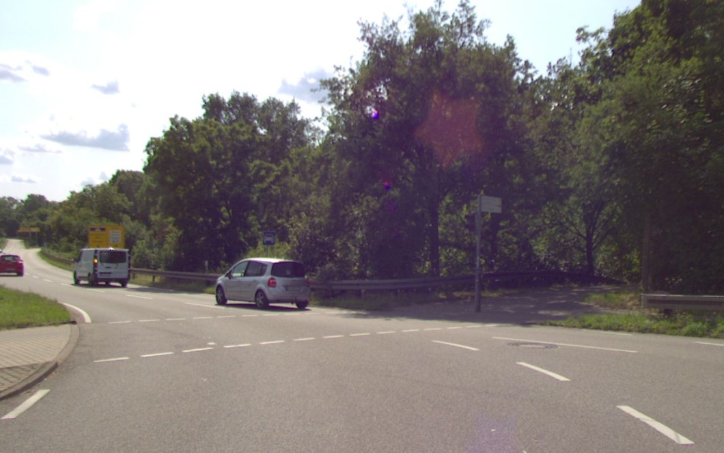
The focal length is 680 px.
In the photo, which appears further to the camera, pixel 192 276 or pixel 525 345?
pixel 192 276

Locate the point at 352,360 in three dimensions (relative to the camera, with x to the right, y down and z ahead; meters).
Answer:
(-0.13, 1.88, 9.80)

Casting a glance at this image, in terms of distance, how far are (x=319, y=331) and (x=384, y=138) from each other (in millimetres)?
10978

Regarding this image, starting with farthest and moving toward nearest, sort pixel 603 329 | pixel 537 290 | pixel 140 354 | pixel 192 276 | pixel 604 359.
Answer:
pixel 192 276
pixel 537 290
pixel 603 329
pixel 140 354
pixel 604 359

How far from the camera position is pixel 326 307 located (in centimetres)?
2089

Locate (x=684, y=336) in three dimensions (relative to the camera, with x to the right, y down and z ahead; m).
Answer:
(6.59, 2.19, 13.58)

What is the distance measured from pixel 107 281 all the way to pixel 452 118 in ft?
65.9

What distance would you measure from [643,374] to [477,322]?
359 inches

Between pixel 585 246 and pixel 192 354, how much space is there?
2956cm

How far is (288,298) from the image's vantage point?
1991cm

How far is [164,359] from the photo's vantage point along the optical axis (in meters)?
10.2

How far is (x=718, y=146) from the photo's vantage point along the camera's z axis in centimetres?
2094

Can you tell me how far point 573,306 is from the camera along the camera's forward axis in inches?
818

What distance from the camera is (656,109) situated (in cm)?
1901

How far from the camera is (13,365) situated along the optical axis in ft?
32.5

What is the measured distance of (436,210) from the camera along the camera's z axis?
1028 inches

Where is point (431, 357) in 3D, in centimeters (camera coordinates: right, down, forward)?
(104, 191, 1011)

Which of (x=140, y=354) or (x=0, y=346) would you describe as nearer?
(x=140, y=354)

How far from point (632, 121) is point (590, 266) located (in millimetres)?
19914

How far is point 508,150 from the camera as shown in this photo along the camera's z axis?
26.5 metres

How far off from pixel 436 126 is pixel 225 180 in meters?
18.9

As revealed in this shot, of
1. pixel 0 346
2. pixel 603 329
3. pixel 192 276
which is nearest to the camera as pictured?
pixel 0 346

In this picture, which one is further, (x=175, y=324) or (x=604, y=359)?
(x=175, y=324)
